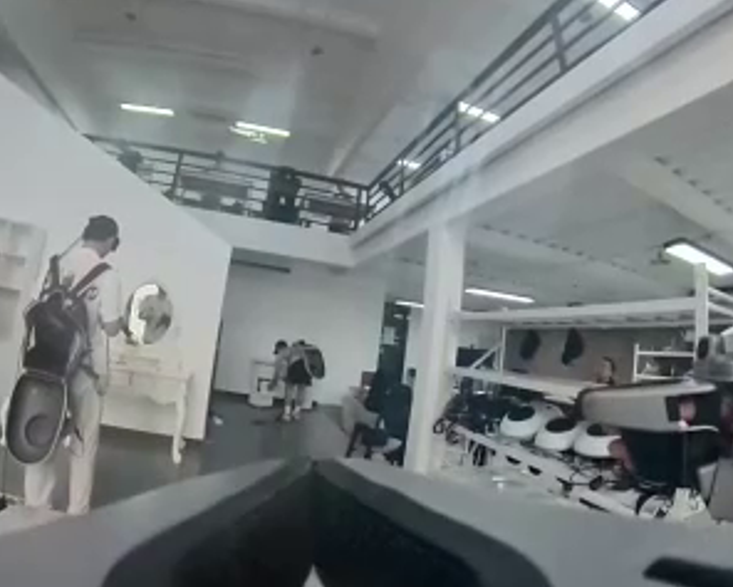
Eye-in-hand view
Q: The spot at pixel (526, 266) or the spot at pixel (422, 444): which one is farther away from the camera?
A: The spot at pixel (526, 266) is more distant.
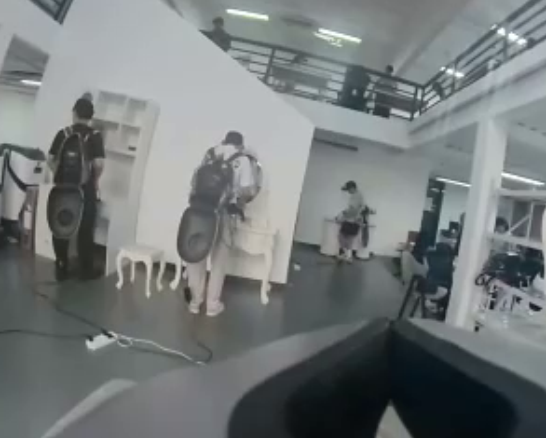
Q: The spot at pixel (183, 200) or the spot at pixel (155, 343): which one is farther away from the camera?
A: The spot at pixel (183, 200) is more distant.
